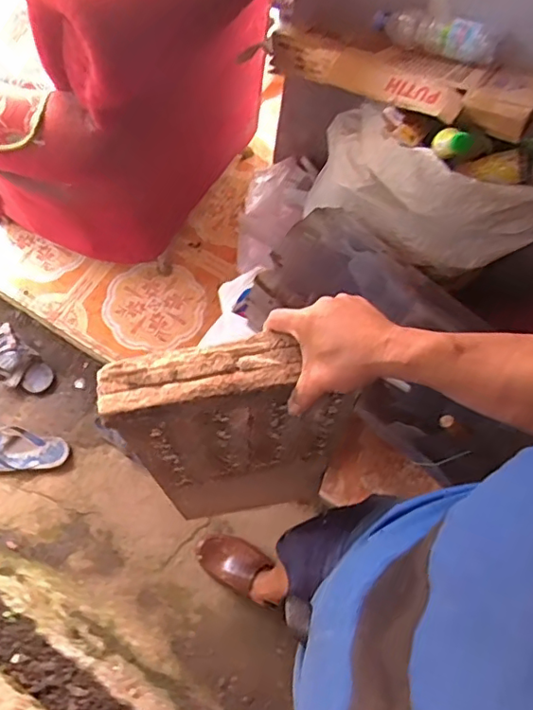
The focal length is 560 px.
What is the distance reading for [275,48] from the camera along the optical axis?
106.8cm

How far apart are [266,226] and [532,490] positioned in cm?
129.5

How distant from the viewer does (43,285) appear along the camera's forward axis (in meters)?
1.553

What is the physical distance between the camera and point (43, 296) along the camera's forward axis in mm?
1552

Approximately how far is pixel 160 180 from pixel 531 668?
4.807 ft

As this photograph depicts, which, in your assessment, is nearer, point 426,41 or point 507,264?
point 426,41

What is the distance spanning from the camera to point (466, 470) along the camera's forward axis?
113.9 cm

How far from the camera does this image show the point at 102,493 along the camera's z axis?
53.42 inches

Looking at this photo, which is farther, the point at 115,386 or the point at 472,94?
the point at 472,94

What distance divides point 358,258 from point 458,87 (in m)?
0.340

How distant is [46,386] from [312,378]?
1.137 meters

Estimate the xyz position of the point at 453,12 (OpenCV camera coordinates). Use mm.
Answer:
(360, -665, 1096)

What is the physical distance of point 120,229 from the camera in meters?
1.519

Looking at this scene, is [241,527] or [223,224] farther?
[223,224]

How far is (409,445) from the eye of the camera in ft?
3.912

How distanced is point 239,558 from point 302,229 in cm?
77.7

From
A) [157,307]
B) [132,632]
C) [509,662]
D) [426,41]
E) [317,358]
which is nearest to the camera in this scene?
[509,662]

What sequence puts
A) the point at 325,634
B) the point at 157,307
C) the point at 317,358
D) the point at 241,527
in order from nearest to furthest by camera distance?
the point at 325,634 < the point at 317,358 < the point at 241,527 < the point at 157,307

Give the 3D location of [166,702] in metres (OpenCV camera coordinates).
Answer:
(-0.217, 0.747, 1.189)

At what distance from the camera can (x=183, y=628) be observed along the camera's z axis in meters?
1.294

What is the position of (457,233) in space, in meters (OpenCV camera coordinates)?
(0.367, -0.236, 1.097)

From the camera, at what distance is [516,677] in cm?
23.8

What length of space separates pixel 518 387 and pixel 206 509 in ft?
2.627
